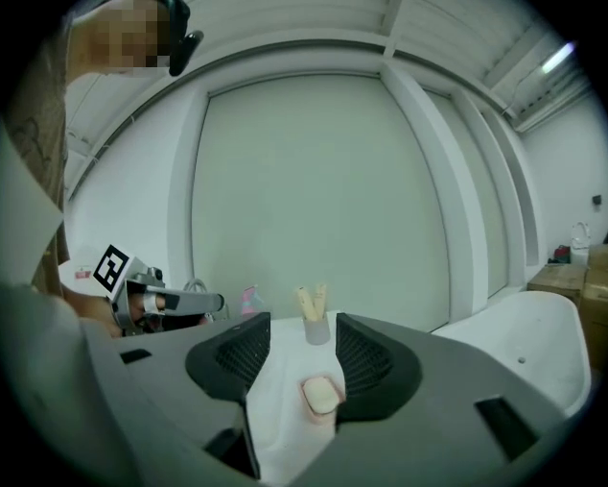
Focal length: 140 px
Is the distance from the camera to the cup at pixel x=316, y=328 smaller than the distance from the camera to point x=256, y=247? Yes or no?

Yes

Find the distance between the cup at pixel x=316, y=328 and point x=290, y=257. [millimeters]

357

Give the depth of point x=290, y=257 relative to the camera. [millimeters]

713

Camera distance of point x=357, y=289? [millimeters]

693

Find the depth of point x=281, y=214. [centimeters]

73.7

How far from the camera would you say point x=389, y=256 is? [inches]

27.8

